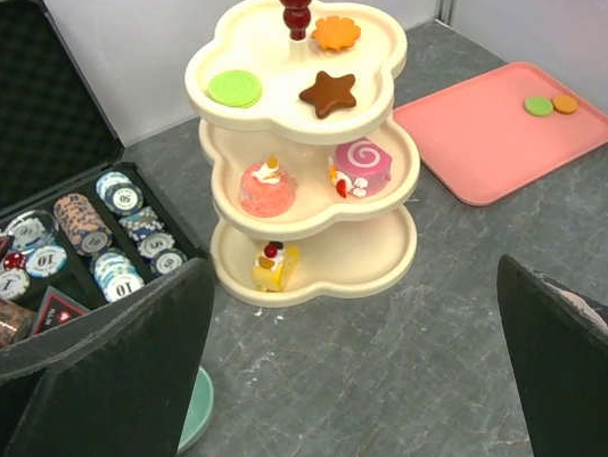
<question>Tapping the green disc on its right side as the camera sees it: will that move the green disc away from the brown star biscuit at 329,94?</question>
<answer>yes</answer>
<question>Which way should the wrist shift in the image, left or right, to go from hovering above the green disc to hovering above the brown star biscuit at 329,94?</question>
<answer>right</answer>
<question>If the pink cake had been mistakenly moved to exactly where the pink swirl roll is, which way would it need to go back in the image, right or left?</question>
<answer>left</answer>
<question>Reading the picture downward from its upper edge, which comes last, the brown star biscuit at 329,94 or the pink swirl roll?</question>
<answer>the pink swirl roll</answer>
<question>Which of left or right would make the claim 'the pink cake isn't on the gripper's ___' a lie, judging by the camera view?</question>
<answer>left</answer>
